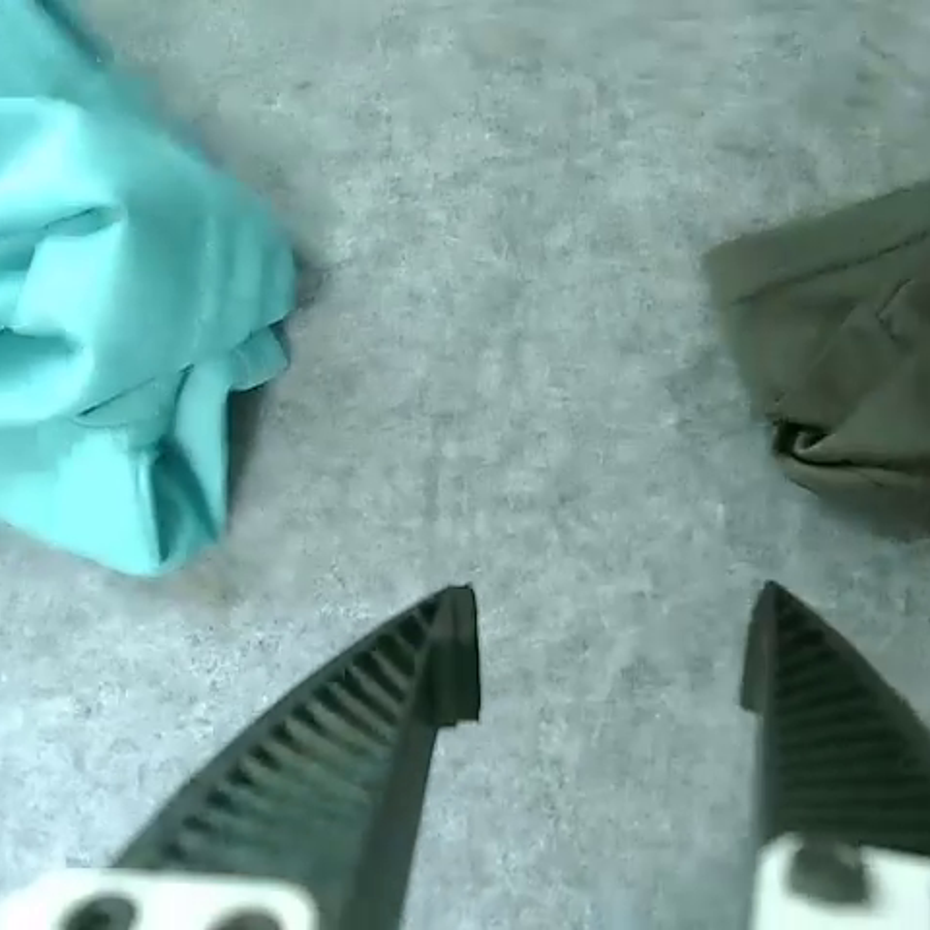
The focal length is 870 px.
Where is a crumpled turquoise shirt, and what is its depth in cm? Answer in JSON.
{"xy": [76, 291], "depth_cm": 22.4}
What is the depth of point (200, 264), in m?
0.235
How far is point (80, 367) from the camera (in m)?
0.233
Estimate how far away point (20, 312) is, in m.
0.236
